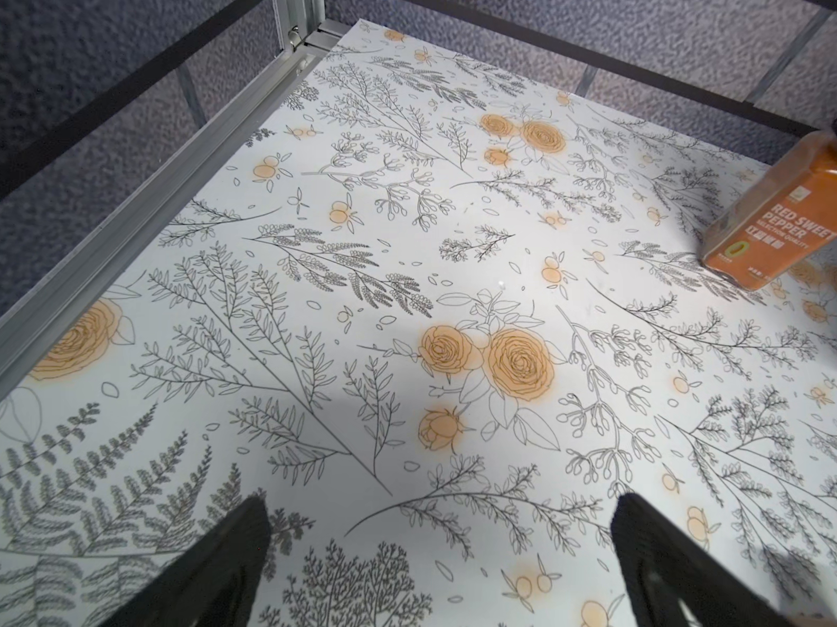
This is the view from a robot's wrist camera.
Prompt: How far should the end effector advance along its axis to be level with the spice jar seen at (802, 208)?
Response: approximately 5.6 in

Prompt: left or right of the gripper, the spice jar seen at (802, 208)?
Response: right

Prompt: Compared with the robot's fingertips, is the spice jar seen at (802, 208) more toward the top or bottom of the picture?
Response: top

